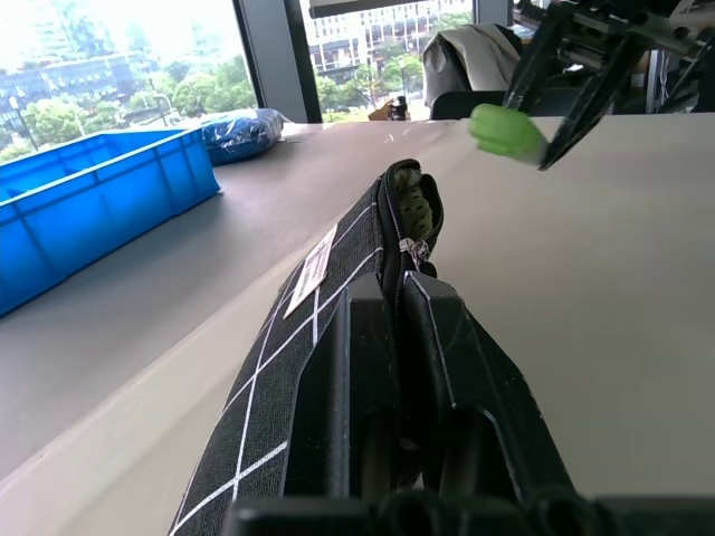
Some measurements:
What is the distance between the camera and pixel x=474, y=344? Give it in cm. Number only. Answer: 6.9
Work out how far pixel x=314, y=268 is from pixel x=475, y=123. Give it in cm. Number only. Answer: 11.8
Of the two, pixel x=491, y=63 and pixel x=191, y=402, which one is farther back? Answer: pixel x=491, y=63
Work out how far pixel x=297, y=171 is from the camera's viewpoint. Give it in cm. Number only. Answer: 56.6
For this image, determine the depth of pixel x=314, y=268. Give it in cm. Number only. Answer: 18.3
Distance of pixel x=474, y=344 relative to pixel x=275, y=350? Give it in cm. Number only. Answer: 10.7
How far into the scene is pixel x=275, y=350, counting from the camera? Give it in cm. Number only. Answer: 16.3
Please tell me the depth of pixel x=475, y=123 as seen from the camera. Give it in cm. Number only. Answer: 22.9
